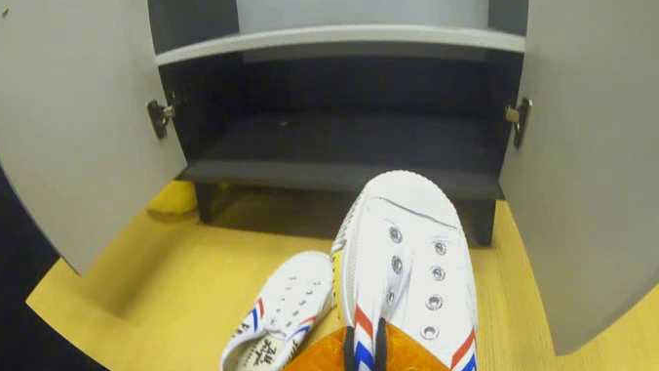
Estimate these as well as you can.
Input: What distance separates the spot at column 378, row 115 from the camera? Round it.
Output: 55 cm
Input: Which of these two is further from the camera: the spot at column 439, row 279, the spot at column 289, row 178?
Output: the spot at column 289, row 178
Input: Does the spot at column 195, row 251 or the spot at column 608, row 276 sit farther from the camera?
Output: the spot at column 195, row 251
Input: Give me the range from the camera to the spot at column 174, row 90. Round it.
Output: 39 cm
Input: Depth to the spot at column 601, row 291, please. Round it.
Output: 13 cm
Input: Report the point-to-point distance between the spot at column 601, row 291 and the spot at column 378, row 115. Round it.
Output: 49 cm
